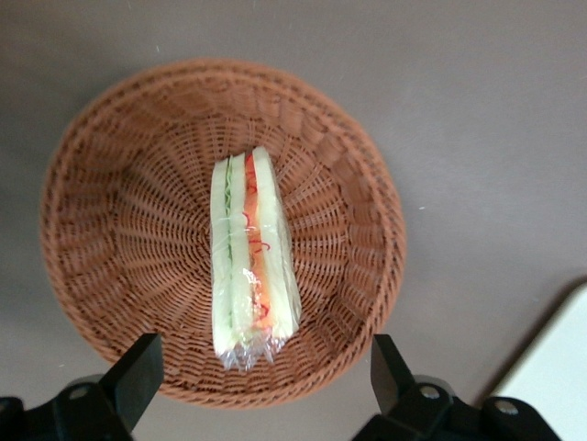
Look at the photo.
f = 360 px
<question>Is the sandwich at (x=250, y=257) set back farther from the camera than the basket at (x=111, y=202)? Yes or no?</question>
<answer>No</answer>
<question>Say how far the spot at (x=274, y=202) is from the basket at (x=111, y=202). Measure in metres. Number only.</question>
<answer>0.164</answer>
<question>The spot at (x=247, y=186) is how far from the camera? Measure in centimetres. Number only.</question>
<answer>26.6</answer>
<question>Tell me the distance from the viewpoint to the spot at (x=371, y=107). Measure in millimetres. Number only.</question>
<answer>303</answer>
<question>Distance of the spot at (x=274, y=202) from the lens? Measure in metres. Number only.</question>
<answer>0.259</answer>
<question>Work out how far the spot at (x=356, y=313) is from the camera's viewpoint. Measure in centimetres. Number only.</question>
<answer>30.8</answer>
